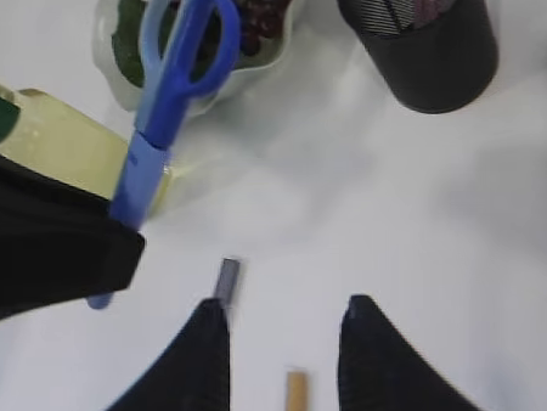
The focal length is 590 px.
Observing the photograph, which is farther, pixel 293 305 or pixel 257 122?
pixel 257 122

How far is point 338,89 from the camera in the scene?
465 mm

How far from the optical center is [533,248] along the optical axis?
364 millimetres

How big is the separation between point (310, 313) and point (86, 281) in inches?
9.57

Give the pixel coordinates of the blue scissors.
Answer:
[169, 78]

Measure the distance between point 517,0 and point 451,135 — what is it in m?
0.110

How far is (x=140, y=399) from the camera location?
8.2cm

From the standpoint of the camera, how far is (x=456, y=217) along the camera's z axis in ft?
1.286

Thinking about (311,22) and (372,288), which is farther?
(311,22)

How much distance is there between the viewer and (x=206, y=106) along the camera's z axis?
0.442 m

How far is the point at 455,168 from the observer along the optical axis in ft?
1.320

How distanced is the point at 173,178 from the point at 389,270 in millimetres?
211

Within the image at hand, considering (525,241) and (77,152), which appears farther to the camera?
(77,152)

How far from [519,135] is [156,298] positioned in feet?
0.980

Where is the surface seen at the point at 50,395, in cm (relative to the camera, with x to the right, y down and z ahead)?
(-18.4, 15.7, 50.6)

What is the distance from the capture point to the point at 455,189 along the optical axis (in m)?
0.398

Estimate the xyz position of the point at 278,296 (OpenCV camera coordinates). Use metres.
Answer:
(0.004, 0.066, 0.434)

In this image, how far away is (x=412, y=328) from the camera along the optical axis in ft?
1.256
